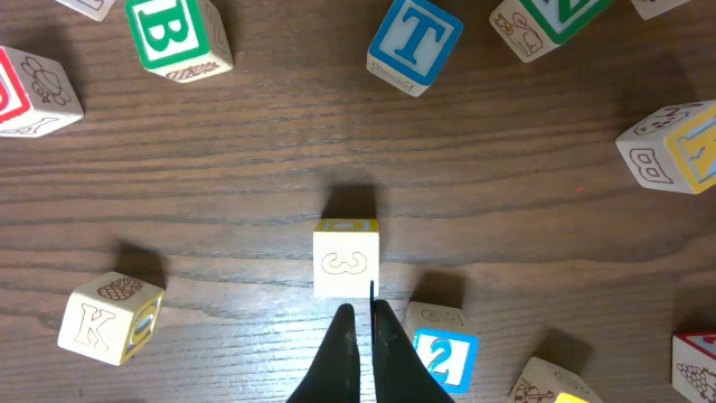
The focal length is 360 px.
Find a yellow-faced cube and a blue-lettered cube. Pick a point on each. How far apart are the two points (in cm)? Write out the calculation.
Yellow-faced cube: at (107, 328), depth ≈ 16.6 cm
Blue-lettered cube: at (418, 33), depth ≈ 14.7 cm
Gap in the image plane ≈ 18.9 cm
Depth gap = 16.6 - 14.7 = 1.9 cm
Total distance = √(gap in the image plane² + depth gap²) = √(18.9² + 1.9²) = 19.0 cm
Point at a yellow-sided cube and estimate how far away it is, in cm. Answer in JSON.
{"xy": [667, 146], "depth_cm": 15.2}
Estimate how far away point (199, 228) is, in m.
0.190
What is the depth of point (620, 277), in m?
0.191
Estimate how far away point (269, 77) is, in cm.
17.9
